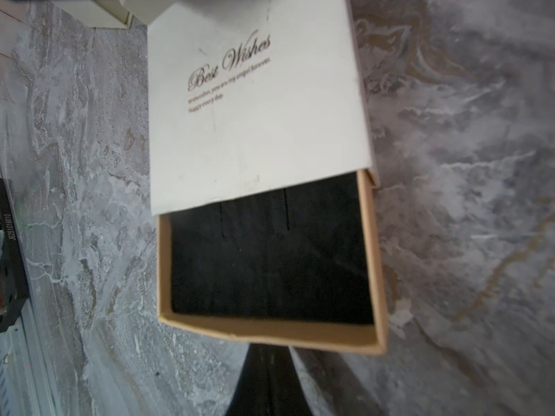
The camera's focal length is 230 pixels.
Work out how far the sleeve at pixel 256,108 is from the camera's viewpoint. Use mm. A rough figure will do. Answer in JSON. -> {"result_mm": 83}
How far away from the viewer does pixel 222,141 sit? Use mm. A rough figure will do. Answer in JSON. -> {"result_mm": 89}
Order pixel 79,336 and pixel 500,81 by distance to the camera: which is closest? Answer in JSON. -> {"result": "pixel 500,81"}
I'd like to know which is nearer the camera: pixel 65,256 or the drawer at pixel 271,333. Answer in JSON. -> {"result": "drawer at pixel 271,333"}
Quick one: depth of pixel 206,18? Use mm. A rough figure will do. Answer in JSON. -> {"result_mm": 97}
Okay, pixel 441,351 versus pixel 155,123: which one's closer to the camera? Answer in JSON. -> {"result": "pixel 441,351"}
